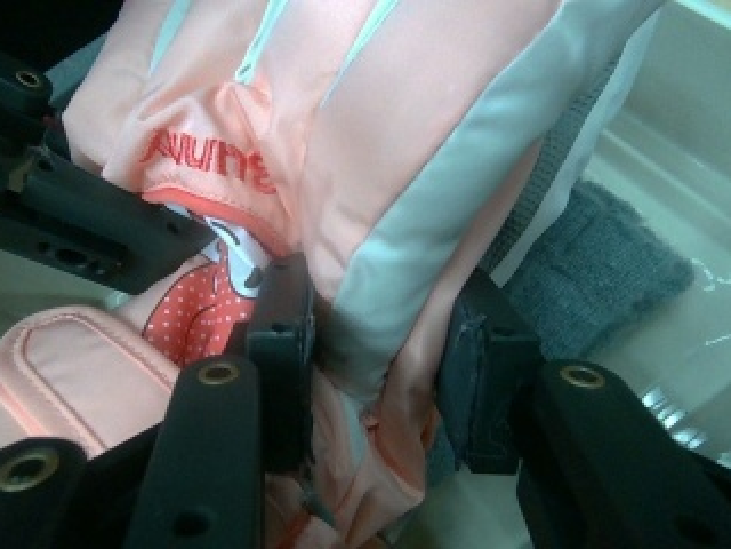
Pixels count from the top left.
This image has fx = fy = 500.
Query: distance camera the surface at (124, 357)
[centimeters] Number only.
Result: 8.2
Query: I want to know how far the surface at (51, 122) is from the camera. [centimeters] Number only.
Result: 11.0
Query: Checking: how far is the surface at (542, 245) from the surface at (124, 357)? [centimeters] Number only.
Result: 13.2
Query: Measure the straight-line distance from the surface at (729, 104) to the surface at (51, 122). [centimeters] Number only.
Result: 19.8
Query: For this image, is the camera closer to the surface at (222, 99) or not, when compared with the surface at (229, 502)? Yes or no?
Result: No
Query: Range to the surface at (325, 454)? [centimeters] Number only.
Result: 8.5
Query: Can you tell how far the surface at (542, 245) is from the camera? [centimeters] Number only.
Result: 16.7
